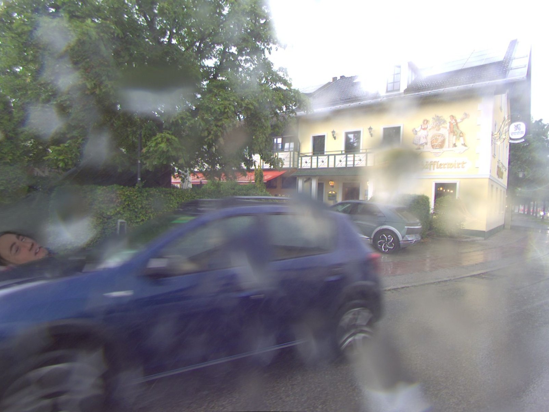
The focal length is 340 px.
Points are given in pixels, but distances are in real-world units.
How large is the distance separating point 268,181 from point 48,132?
1775 centimetres

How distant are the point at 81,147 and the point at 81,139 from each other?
184 mm

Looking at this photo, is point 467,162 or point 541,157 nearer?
point 467,162

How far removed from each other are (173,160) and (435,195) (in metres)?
11.9

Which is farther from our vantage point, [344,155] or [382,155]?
[344,155]

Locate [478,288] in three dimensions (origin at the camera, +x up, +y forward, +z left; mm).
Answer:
(-3739, 16118, -9564)

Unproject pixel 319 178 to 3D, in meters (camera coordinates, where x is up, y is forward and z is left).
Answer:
(1.67, 21.32, -2.82)

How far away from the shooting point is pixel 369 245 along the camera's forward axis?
369cm

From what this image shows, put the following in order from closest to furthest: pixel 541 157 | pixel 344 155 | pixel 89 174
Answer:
pixel 89 174, pixel 344 155, pixel 541 157

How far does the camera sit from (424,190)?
58.0ft

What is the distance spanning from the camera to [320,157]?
1973 centimetres

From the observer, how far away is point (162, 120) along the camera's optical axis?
753 cm

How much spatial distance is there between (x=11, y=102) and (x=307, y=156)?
1529cm

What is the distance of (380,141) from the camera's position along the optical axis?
62.6 feet

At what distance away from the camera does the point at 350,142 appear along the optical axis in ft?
66.3

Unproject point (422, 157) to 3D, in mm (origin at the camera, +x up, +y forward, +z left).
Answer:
(2404, 17721, -7664)

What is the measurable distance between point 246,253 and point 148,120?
4970 mm

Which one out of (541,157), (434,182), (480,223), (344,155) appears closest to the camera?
(480,223)

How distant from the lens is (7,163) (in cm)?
683

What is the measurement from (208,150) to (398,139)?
11.4m

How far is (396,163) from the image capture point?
59.4 ft

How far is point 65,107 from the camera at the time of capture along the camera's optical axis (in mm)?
6940

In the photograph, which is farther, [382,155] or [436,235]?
[382,155]
